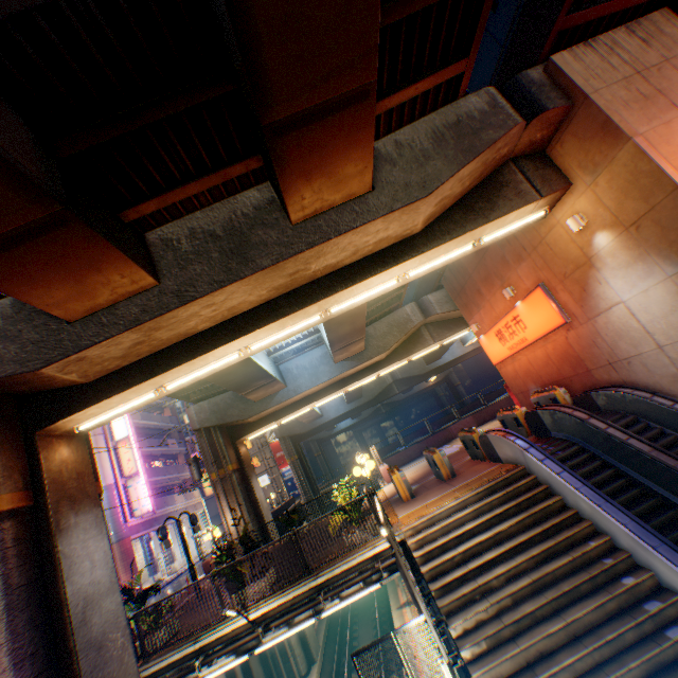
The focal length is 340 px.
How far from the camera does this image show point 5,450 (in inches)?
301

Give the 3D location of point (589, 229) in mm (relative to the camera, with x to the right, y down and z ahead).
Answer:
(7067, -3093, 9562)

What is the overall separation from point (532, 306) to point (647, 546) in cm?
855

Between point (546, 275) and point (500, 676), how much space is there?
11.0 metres

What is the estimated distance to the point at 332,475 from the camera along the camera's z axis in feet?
215

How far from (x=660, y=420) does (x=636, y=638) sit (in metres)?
6.04

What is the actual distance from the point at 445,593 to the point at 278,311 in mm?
7745

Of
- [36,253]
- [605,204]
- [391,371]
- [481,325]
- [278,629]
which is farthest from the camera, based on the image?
[391,371]

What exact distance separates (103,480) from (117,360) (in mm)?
27425

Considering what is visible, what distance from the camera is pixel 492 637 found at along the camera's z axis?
6.66 m

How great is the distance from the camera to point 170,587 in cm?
2512

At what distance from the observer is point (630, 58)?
8.35m

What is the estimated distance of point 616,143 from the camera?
796 centimetres

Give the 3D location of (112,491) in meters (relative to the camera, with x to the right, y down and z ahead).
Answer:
(-19.06, 12.81, 28.56)

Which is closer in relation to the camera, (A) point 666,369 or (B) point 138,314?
(B) point 138,314

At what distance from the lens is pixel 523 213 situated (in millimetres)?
9742

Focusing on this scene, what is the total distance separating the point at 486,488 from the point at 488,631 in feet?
11.9

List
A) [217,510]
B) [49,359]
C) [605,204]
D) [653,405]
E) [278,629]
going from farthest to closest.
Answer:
[217,510]
[278,629]
[653,405]
[605,204]
[49,359]

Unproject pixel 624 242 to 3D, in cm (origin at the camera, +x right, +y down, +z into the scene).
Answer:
(741, -252, 880)

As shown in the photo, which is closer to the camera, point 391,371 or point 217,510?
point 391,371

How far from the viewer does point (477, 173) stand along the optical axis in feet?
29.4

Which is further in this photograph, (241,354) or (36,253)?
(241,354)

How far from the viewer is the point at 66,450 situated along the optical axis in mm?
8781
